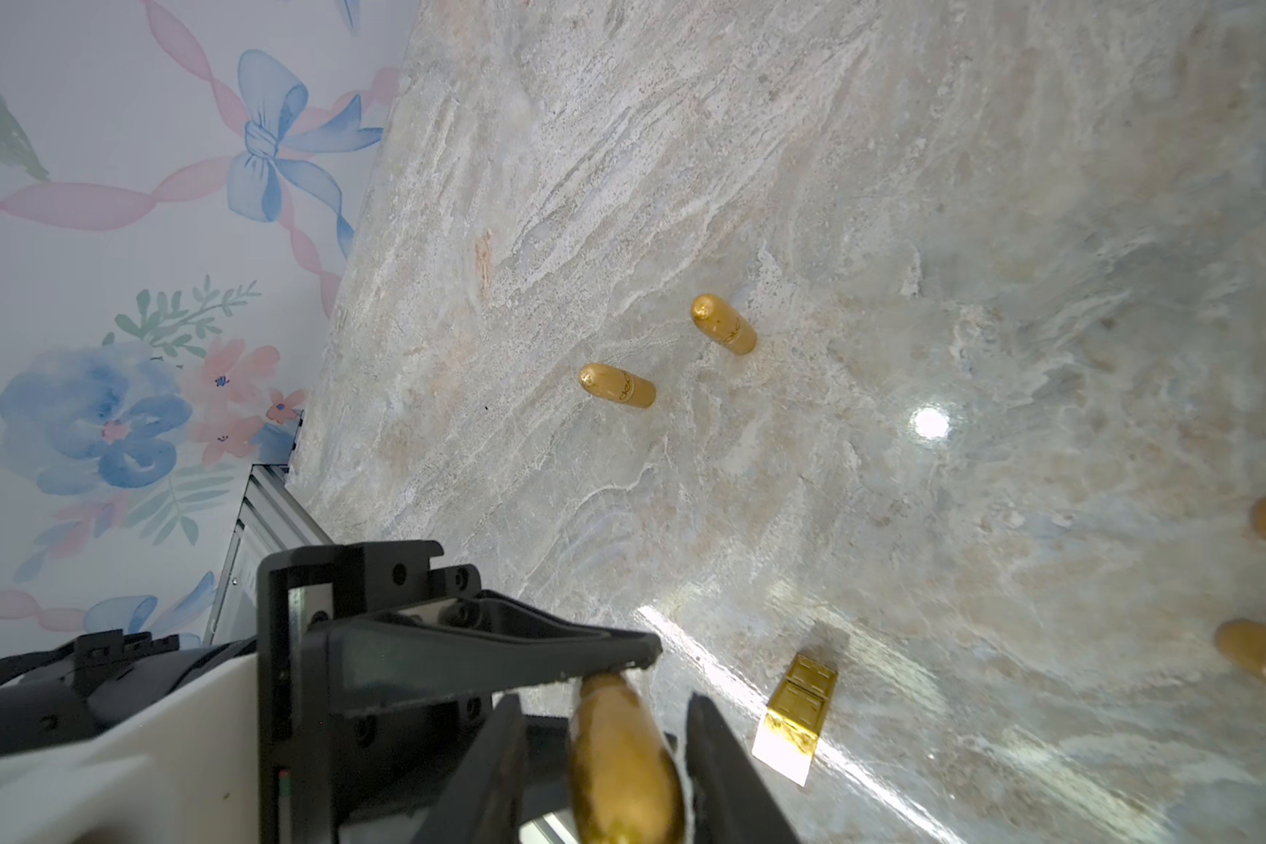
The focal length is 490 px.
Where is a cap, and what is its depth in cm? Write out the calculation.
Pixel: (626, 776)
Edge pixels: (570, 784), (676, 769)
Apparent span = sqrt((676 - 570)^2 + (784 - 769)^2) = 107 px
Physical span ≈ 1.9 cm
Distance = focal length * physical span / apparent span = 490 * 1.9 / 107 = 8.7 cm
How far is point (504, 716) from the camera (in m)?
0.086
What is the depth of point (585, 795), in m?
0.083
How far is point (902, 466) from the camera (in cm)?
25.7
